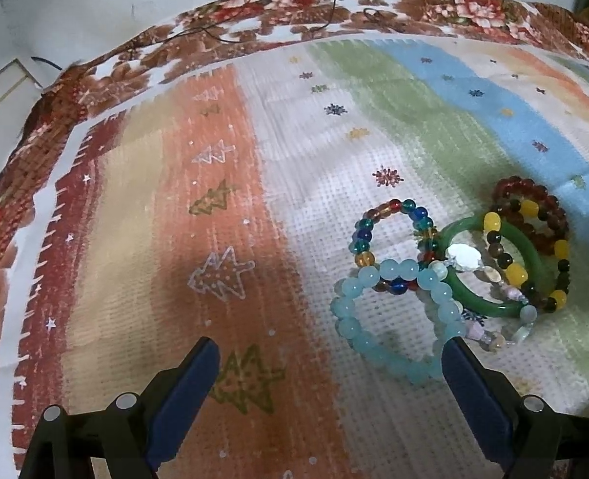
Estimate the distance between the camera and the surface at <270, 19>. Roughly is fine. 56 cm
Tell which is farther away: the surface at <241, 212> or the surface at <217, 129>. the surface at <217, 129>
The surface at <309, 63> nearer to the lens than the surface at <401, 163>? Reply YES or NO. NO
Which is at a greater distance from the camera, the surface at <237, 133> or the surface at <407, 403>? the surface at <237, 133>
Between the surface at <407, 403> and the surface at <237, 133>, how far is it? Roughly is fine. 27 cm
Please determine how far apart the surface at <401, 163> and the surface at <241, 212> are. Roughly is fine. 13 cm
